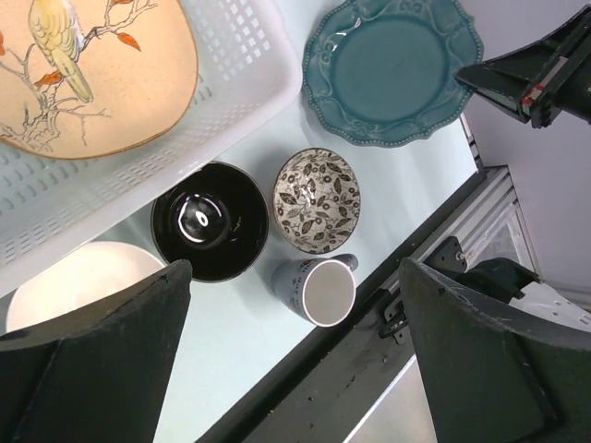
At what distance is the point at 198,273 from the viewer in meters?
0.333

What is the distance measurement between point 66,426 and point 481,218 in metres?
0.693

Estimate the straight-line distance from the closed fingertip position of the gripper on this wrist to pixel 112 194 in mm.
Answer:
185

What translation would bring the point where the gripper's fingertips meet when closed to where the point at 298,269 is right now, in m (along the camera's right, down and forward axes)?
(0.002, 0.029, 0.225)

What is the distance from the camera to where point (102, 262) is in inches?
12.48

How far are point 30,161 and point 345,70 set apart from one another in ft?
1.193

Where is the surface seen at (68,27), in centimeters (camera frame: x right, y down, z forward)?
(-19.7, -16.9, 30.7)

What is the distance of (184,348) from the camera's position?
0.378 m

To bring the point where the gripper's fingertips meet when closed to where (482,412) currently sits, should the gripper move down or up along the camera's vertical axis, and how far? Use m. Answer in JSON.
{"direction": "down", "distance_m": 0.026}

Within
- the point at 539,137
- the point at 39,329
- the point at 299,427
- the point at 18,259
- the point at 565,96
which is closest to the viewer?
the point at 39,329

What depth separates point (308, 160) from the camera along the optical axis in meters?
0.414

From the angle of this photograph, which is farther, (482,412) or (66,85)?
(66,85)

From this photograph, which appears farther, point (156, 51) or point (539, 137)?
point (539, 137)

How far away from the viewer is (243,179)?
1.156ft

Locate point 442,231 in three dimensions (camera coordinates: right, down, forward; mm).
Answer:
(240, 11, 598)

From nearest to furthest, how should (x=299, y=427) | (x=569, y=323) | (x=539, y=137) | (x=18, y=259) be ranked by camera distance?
(x=18, y=259)
(x=569, y=323)
(x=299, y=427)
(x=539, y=137)

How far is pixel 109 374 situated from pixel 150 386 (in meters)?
0.027

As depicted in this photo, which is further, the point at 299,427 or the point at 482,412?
the point at 299,427

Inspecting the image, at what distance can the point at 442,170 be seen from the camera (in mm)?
597

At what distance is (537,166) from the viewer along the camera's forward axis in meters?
0.651

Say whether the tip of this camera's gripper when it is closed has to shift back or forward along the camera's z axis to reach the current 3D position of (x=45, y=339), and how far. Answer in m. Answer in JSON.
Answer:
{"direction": "back", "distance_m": 0.078}

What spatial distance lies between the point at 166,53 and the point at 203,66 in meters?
0.042

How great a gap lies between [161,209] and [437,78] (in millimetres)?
340

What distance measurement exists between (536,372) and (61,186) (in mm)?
359

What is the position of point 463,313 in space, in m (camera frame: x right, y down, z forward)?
(0.043, 0.023, 0.093)

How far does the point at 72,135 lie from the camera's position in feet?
1.002

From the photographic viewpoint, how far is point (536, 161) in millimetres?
650
